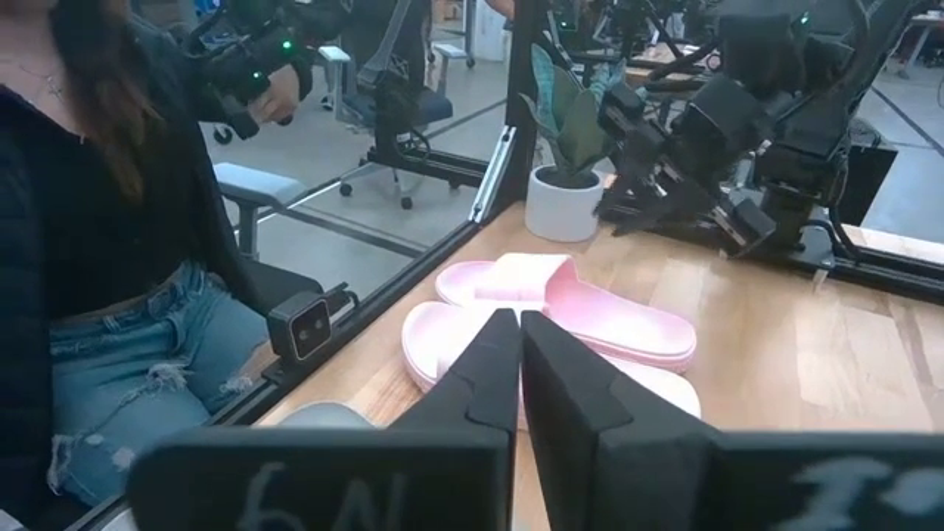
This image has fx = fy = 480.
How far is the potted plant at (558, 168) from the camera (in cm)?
59.8
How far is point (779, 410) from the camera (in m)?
0.394
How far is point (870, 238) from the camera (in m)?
0.662
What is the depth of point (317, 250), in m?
2.241
